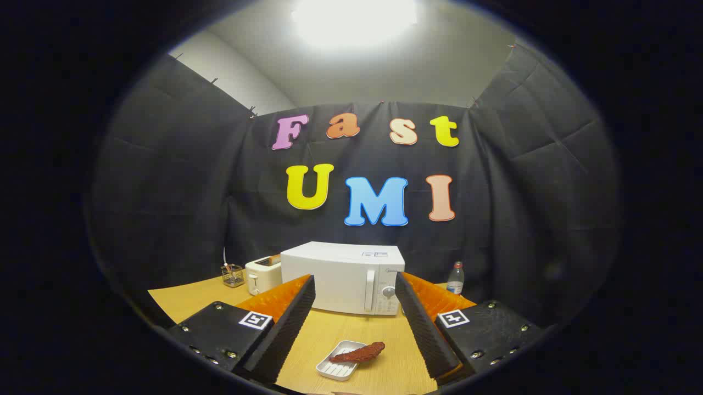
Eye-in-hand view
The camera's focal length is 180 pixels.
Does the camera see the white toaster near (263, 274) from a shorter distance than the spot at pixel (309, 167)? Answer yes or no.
yes
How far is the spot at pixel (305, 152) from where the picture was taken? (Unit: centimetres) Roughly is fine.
The depth is 109 cm.
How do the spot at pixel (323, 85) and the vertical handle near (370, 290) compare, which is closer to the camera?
The vertical handle near (370, 290), I think.
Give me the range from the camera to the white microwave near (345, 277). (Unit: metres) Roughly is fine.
Approximately 0.49 m.
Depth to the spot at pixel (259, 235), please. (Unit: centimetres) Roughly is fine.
The depth is 102 cm.
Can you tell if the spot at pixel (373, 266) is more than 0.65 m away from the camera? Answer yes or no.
no
